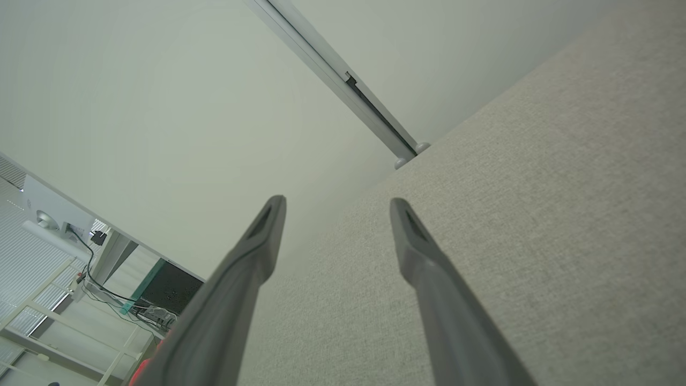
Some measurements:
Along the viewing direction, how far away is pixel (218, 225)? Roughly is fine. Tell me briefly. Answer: Measured from the camera, pixel (218, 225) is 92 centimeters away.
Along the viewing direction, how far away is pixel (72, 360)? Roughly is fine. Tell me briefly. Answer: Measured from the camera, pixel (72, 360) is 199 centimeters away.
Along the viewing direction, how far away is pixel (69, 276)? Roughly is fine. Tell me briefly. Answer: Measured from the camera, pixel (69, 276) is 220 centimeters away.
